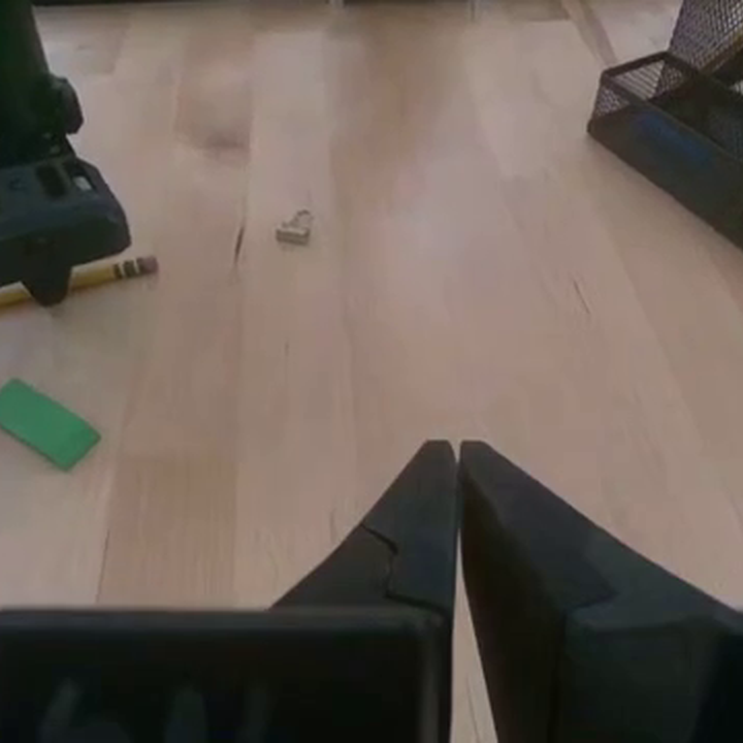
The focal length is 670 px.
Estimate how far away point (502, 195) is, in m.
0.370
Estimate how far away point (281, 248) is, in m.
0.342
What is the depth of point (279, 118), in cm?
41.5
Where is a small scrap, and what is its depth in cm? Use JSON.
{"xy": [296, 230], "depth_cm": 34.3}
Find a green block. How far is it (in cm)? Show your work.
Position in the image: (38, 422)
Edges: (26, 443), (55, 400)
Size in the image = sqrt((55 - 26)^2 + (443 - 400)^2) = 52 px
Physical size: about 2.0 cm
Depth = focal length * physical size / size in the image = 670 * 2.0 / 52 = 25.8 cm
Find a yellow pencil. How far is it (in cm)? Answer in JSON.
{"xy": [135, 267], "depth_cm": 33.0}
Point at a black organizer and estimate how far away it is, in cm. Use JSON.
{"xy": [739, 122], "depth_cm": 37.7}
